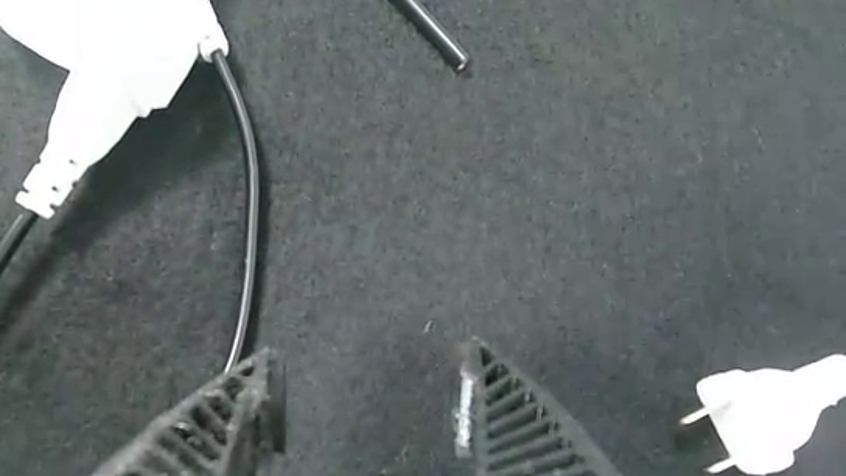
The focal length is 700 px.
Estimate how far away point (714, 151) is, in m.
0.184
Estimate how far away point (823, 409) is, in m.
0.169
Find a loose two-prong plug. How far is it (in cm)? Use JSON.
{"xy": [769, 413], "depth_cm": 15.5}
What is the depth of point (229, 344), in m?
0.163
